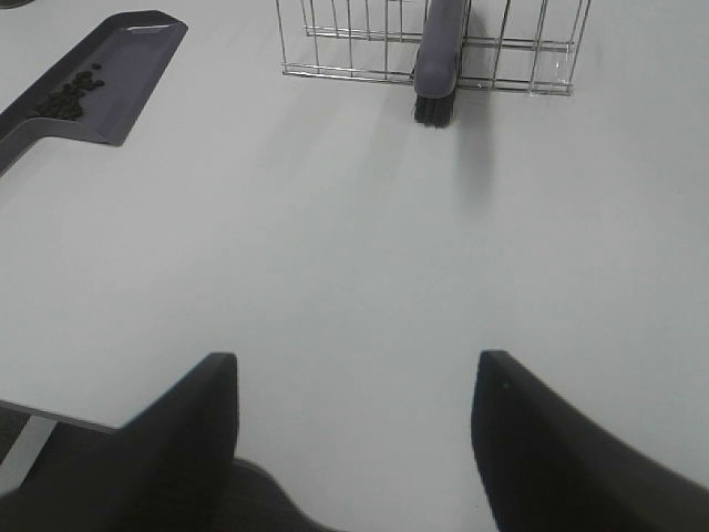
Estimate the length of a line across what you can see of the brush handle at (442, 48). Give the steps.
True span ≈ 3.0 cm
Opposite edges: (420, 45), (460, 51)
Apparent span = √((460 - 420)² + (51 - 45)²) = 40 px
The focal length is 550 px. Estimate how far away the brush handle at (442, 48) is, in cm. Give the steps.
Depth = focal length × true span / apparent span = 550 × 3.0 / 40 = 41.2 cm
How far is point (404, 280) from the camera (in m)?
0.416
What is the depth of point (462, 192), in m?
0.473
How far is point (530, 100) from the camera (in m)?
0.551
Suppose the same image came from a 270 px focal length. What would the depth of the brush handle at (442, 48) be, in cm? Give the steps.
Depth = focal length × true span / apparent span = 270 × 3.0 / 40 = 20.2 cm
